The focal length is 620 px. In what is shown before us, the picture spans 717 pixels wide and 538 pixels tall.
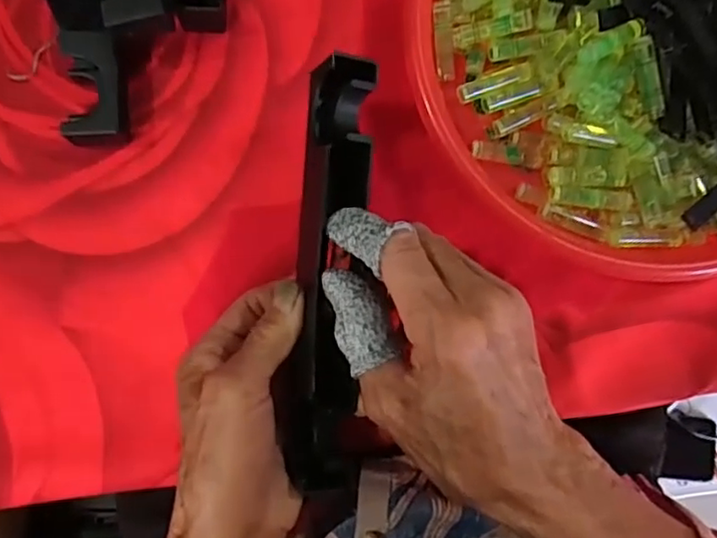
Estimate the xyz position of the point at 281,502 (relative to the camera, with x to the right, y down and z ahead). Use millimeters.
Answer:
(-34, 103, 272)

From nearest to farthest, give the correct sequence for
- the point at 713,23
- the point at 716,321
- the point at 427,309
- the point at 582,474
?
the point at 427,309 < the point at 582,474 < the point at 713,23 < the point at 716,321

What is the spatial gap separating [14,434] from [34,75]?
19.8 cm

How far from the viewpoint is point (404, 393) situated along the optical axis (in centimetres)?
24.5

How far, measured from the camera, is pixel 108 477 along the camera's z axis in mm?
329

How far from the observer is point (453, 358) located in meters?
0.225

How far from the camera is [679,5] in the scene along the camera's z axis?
1.013ft

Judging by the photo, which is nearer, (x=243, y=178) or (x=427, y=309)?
(x=427, y=309)

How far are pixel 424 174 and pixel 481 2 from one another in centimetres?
9.4

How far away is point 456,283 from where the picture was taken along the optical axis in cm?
24.5

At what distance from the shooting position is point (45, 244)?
13.04 inches

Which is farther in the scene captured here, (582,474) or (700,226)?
(700,226)

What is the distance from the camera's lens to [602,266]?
0.335 m

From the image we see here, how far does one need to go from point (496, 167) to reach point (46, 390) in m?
0.275

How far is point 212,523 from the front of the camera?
24.8 centimetres

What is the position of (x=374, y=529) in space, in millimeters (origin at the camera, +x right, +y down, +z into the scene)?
(8, 132, 312)

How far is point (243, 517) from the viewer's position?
254 millimetres

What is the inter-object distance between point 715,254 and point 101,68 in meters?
0.333

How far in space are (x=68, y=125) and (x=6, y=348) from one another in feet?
0.414

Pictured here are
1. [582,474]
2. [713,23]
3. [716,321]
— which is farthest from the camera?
[716,321]

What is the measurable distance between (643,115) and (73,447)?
34.8 centimetres

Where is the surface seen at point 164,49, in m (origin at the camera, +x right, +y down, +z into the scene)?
(-0.109, -0.123, 0.341)
